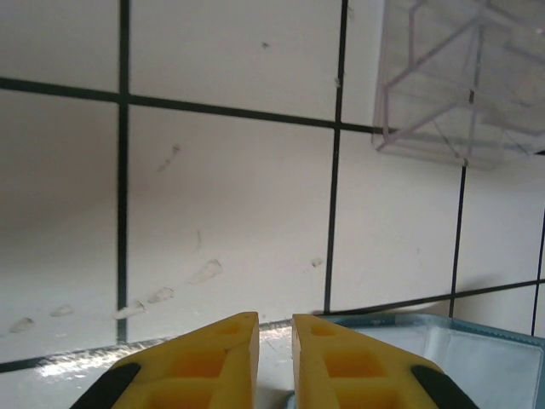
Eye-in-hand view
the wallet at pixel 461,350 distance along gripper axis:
7.4 centimetres
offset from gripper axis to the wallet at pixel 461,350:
Right by 11.3 centimetres, down by 9.6 centimetres
